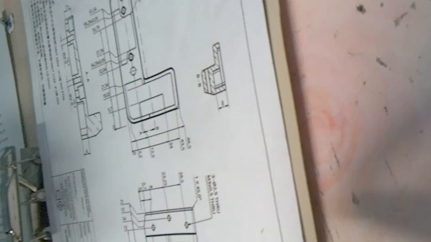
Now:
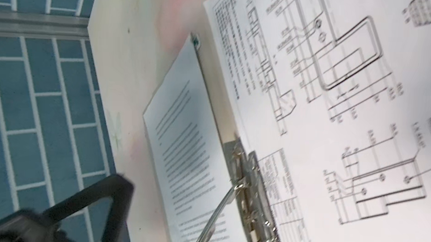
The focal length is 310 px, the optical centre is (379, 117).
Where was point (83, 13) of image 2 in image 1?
out of view
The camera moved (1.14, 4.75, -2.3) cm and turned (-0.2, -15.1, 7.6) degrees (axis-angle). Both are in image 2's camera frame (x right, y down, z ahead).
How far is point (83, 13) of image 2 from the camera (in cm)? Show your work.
Same point in image 1: out of view, so can't triangulate
Depth by eye ≈ 61.4 cm
